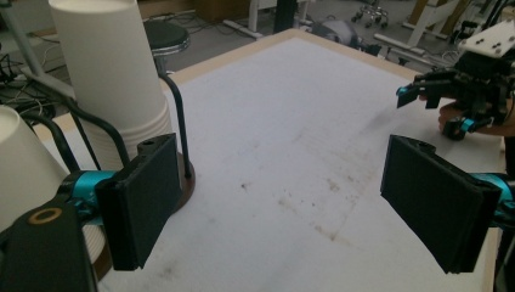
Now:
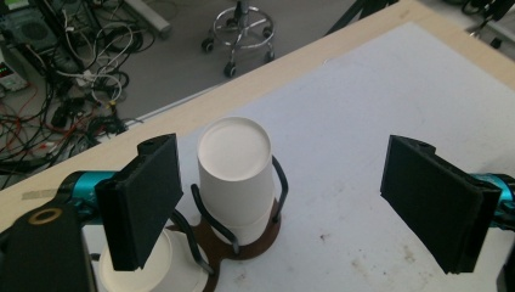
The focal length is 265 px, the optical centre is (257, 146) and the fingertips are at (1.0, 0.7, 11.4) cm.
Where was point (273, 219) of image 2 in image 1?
[186, 176]
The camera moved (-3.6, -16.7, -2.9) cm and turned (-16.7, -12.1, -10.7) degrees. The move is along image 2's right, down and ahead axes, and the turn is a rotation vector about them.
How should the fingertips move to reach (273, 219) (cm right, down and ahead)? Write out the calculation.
Same point in image 1: (186, 176)
Lens distortion: small
With the camera's turn undone = (186, 176) rotated by (16.7, 12.1, 10.7) degrees = (246, 90)
Shift in y = 90 − 219 = -129 px
Pixels from centre = 90 − 146 = -56 px
Depth = (focal length × move down − pixels from centre × move ahead) ÷ shift = (265 × (-16.7) − (-56) × (-2.9)) ÷ (-129) = (-4425.5 − 162.4) ÷ (-129) = -4587.9 ÷ (-129) = 35.6 cm
Right of the camera = (x − centre x) × depth ÷ focal length = (273 − 257) × 35.6 ÷ 265 = 2.1 cm
Down from the camera = (y − centre y) × depth ÷ focal length = (219 − 146) × 35.6 ÷ 265 = 9.8 cm
Offset = (right, down, depth) − fingertips = (2.1, 9.8, 35.6) − (1.0, 0.7, 11.4) = (1.1, 9.1, 24.2) cm
Between the fingers? no
